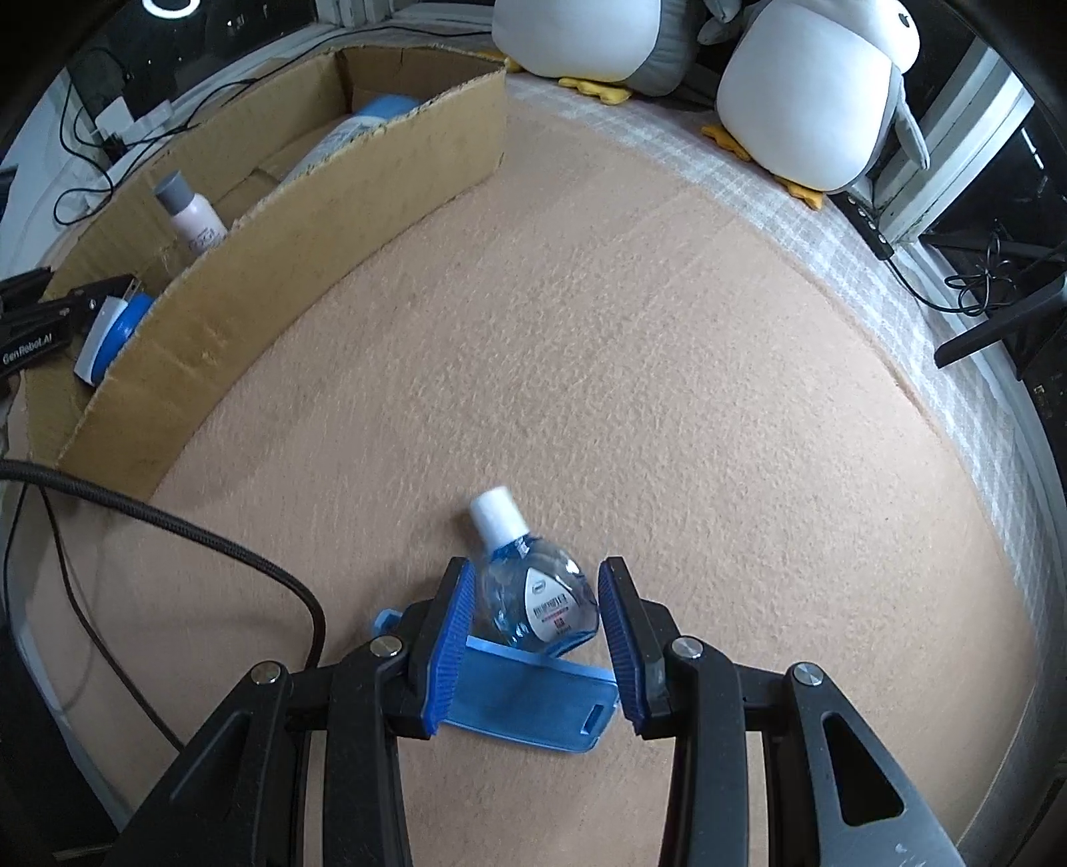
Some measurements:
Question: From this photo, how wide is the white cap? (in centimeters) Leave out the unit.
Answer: 1.4

